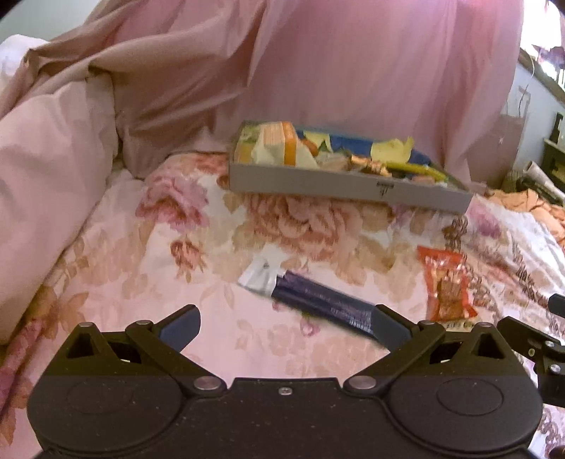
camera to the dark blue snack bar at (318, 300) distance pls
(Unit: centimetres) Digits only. 26.1
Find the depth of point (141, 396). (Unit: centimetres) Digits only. 4.9
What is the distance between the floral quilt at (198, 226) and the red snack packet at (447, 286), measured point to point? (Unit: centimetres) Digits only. 32.9
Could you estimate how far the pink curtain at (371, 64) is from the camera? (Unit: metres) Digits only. 0.446
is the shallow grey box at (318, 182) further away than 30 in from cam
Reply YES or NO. NO.
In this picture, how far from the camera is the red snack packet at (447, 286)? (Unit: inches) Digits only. 11.7
